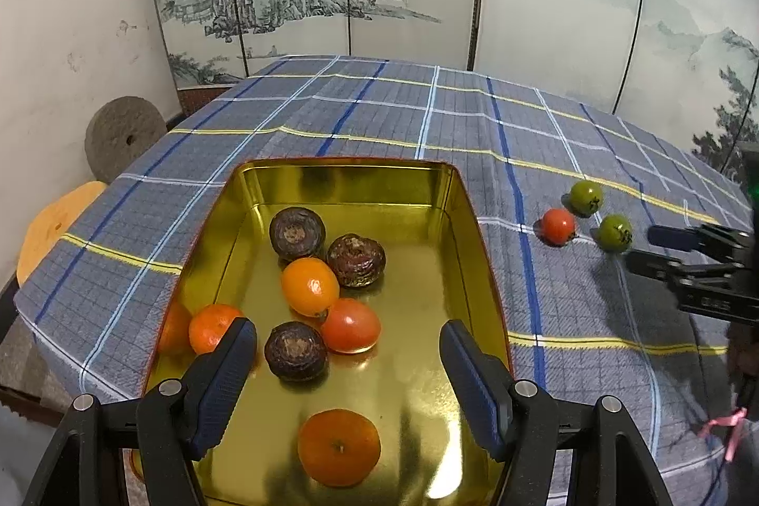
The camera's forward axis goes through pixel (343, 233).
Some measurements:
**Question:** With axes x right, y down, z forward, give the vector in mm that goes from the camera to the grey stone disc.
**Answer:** -1021, -527, 1190

